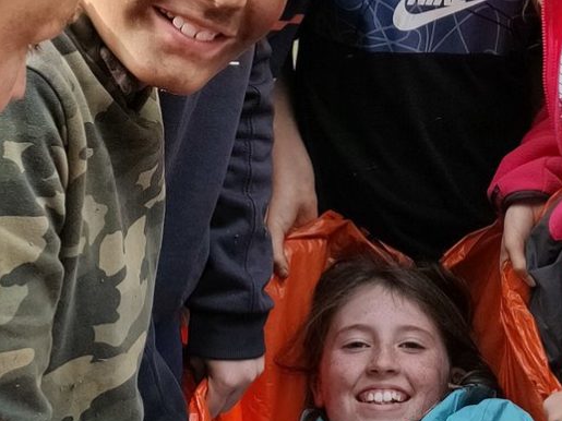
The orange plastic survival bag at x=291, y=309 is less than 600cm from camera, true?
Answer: Yes
